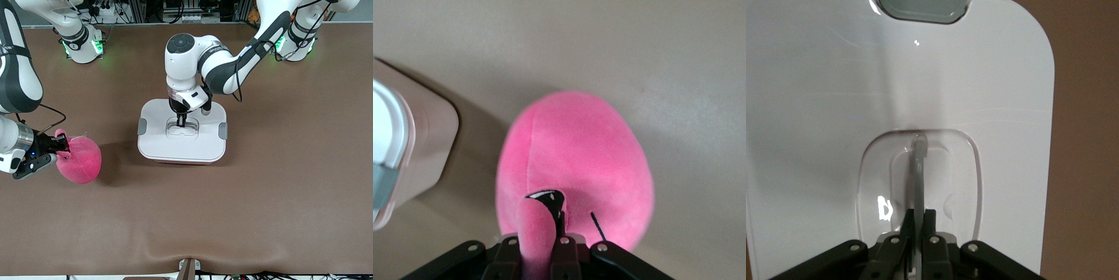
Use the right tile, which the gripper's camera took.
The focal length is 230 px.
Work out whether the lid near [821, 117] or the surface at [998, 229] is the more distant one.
The surface at [998, 229].
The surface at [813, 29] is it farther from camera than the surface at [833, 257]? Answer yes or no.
yes
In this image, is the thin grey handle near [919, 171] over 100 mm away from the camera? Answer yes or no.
yes
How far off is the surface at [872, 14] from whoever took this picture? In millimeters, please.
Maybe 178 mm.
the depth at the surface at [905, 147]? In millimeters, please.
The camera is 201 mm from the surface at [905, 147].
